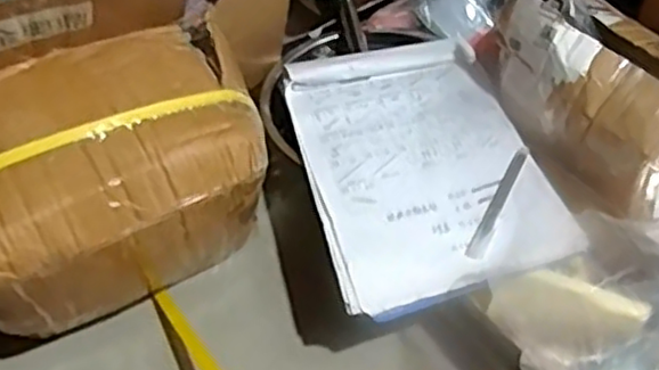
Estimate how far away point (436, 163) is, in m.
0.716
